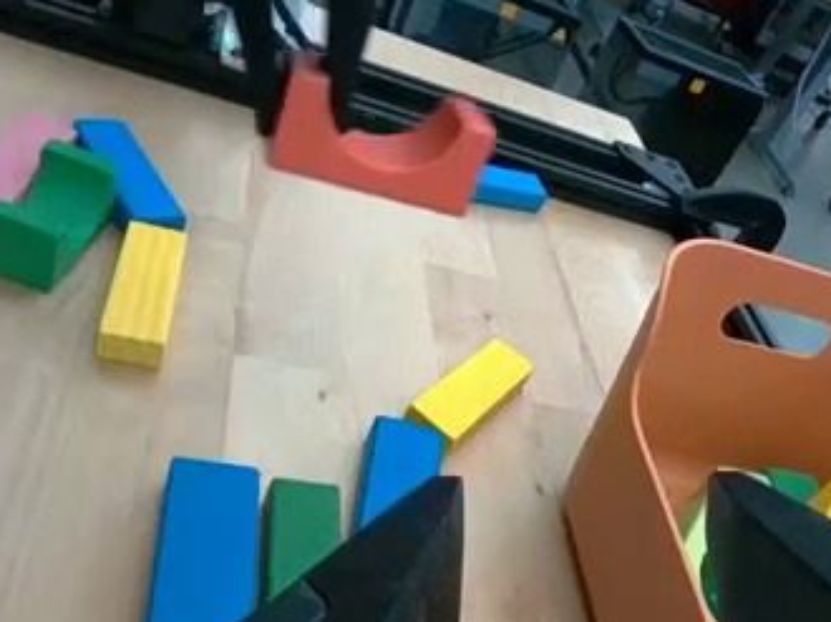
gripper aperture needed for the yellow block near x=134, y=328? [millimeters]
24 millimeters

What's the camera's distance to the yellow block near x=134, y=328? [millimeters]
301 millimeters

